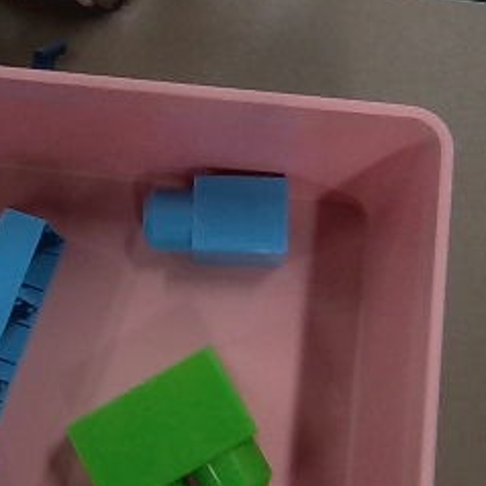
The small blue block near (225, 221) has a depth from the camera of 380 millimeters.
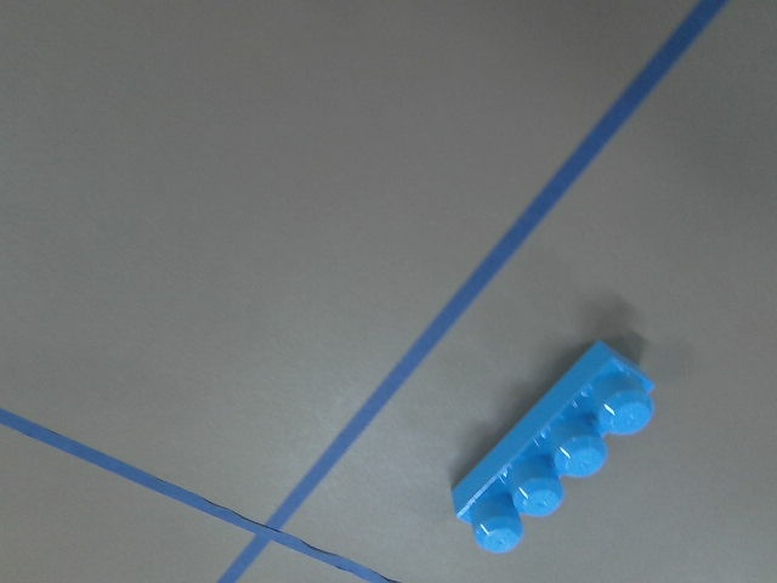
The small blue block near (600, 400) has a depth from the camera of 274 millimeters.
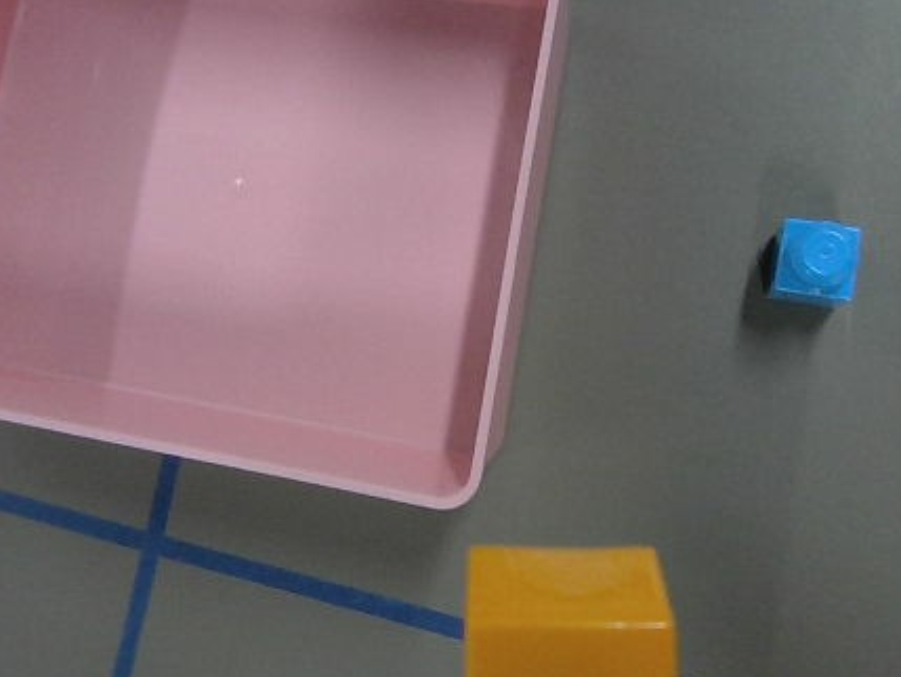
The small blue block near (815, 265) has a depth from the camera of 389 millimeters.
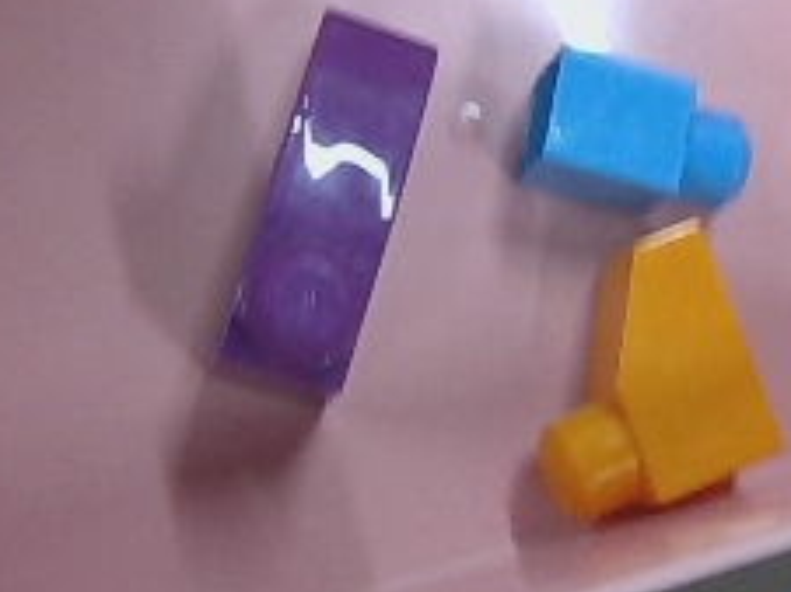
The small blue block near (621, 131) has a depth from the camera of 429 millimeters.
